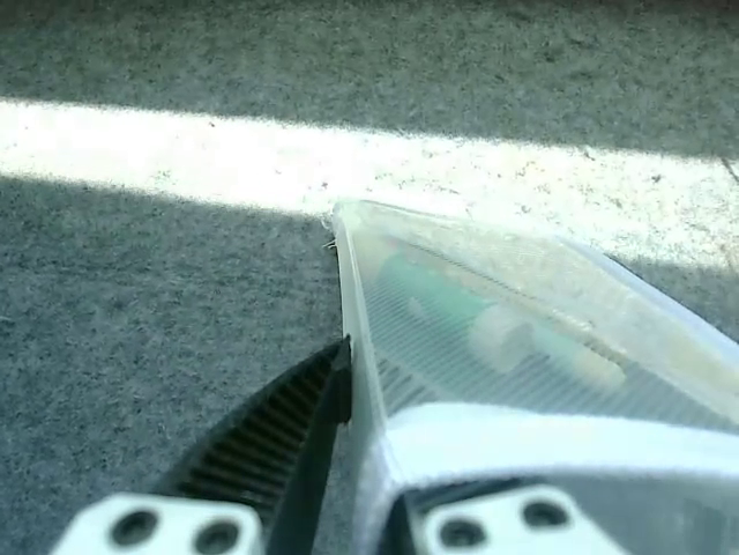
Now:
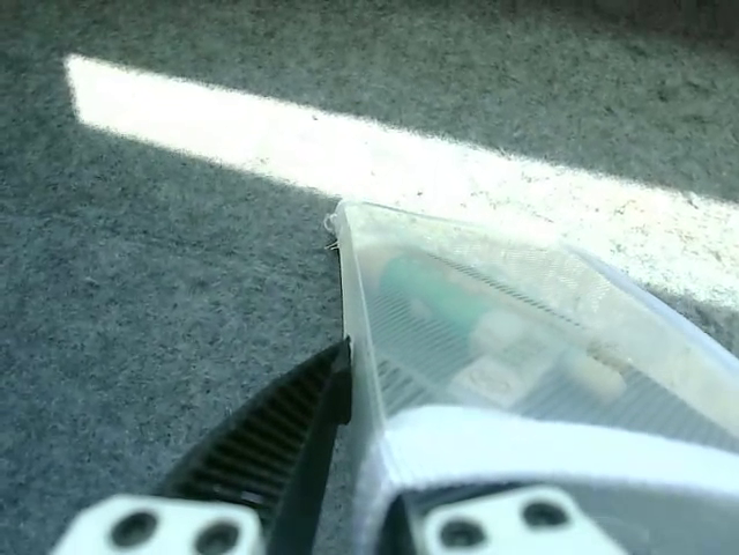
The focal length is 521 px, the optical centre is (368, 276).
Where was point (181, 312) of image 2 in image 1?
[101, 337]
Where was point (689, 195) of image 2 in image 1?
[585, 149]
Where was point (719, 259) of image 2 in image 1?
[620, 206]
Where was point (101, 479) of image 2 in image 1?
[41, 515]
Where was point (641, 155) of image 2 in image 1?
[534, 117]
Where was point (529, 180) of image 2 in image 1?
[430, 156]
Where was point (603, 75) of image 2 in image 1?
[489, 45]
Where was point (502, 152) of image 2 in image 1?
[401, 132]
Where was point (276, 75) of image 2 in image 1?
[168, 87]
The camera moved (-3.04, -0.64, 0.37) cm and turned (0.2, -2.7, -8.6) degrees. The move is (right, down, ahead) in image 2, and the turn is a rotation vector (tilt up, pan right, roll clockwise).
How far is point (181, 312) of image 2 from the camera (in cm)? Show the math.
Same point in image 1: (101, 337)
Lens distortion: small
Without the rotation = (101, 337) rotated by (-0.2, 2.7, 8.6) degrees = (125, 300)
Shift in x = 125 - 181 = -56 px
Pixels from centre = 125 - 368 = -243 px
Depth = (focal length × move right - pixels from centre × move ahead) / shift = (521 × (-3.04) - (-243) × 0.37) / (-56) = (-1583.84 - (-89.91)) / (-56) = -1493.93 / (-56) = 26.7 cm
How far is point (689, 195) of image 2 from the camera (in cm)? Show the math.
Same point in image 1: (585, 149)
Lens distortion: small
Without the rotation = (585, 149) rotated by (-0.2, 2.7, 8.6) degrees = (631, 185)
Shift in x = 631 - 689 = -58 px
Pixels from centre = 631 - 368 = 263 px
Depth = (focal length × move right - pixels from centre × move ahead) / shift = (521 × (-3.04) - 263 × 0.37) / (-58) = (-1583.84 - 97.31) / (-58) = -1681.15 / (-58) = 29.0 cm
